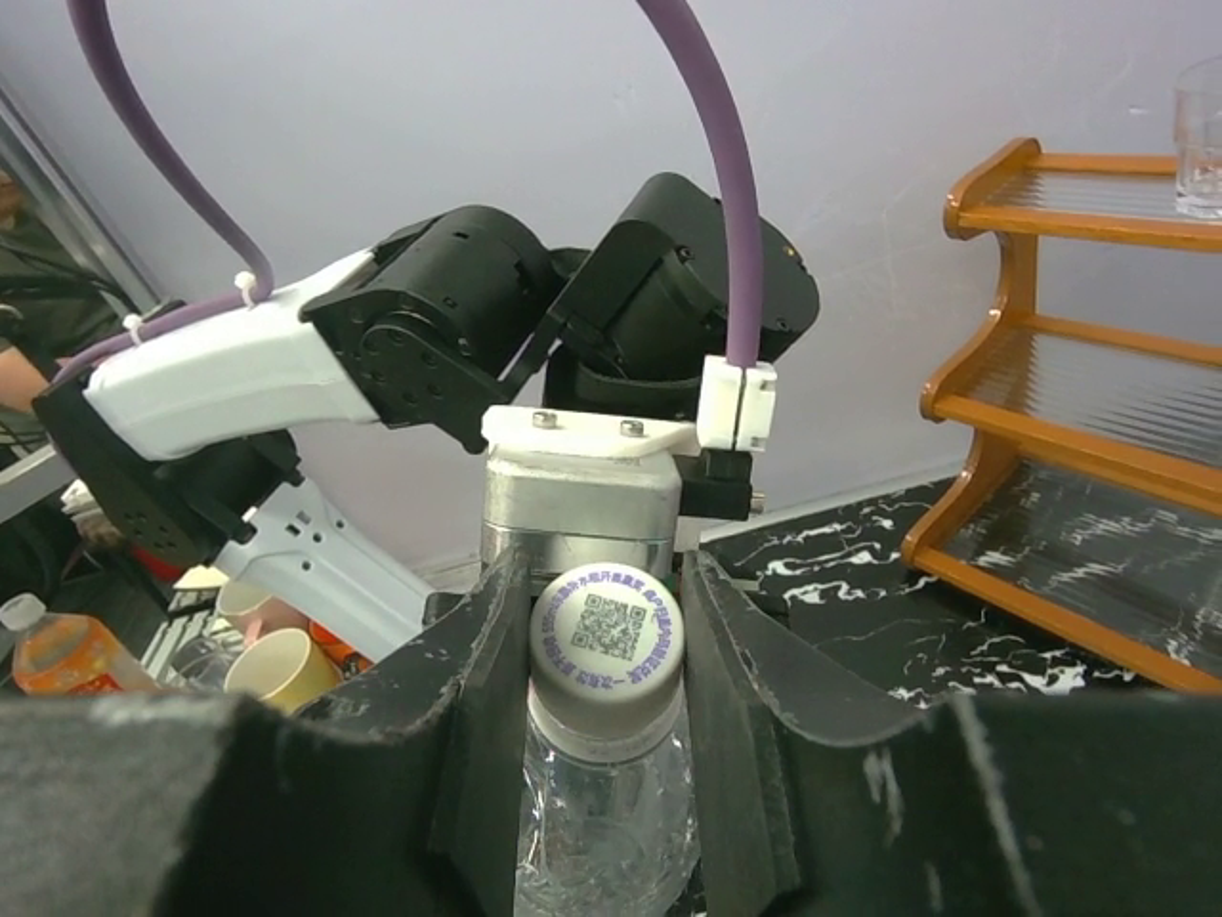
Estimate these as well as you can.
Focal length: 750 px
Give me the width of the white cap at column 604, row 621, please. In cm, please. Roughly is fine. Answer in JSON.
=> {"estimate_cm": 2}
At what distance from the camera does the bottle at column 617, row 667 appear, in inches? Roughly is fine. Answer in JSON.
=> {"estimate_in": 5}
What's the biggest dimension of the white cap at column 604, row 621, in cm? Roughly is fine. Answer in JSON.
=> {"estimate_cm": 3}
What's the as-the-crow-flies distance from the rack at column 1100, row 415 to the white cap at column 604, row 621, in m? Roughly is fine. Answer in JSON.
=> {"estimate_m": 0.53}
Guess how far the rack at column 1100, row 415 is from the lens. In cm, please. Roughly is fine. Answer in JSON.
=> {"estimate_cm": 52}
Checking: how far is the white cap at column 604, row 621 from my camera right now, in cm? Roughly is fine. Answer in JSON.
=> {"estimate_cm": 13}
